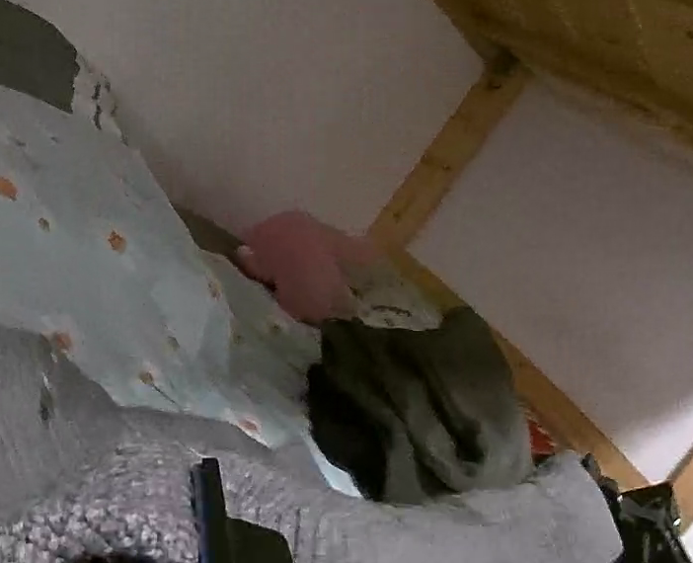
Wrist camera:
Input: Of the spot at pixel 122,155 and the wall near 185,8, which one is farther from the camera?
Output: It would be the wall near 185,8.
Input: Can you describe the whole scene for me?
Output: The tilted view shows a heap of soft fabrics, including a pale blue cloth with small orange marks, a dark grey-green bundle and something pink. Behind them are pale wall panels divided by wooden beams, with more wood overhead. Dark objects, possibly parts of the gripper, poke in along the bottom of the view.
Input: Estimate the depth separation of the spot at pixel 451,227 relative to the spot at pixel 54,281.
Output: Depth difference is 49.1 in.
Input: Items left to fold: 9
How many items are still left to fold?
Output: There are 9 items left to fold.
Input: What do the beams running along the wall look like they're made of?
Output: They appear to be made of wood.
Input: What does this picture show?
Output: It shows a tilted view of bedding-like fabrics and a dark crumpled cloth against a pale wall with wooden beams.
